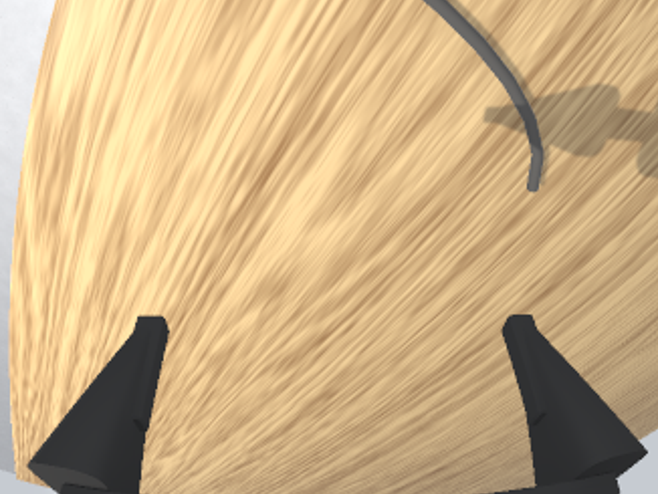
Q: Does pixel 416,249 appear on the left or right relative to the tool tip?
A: Right
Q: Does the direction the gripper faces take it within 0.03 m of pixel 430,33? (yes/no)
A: No
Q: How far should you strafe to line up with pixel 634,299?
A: Right: 0.273 m
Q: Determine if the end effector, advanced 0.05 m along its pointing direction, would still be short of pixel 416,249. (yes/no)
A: Yes
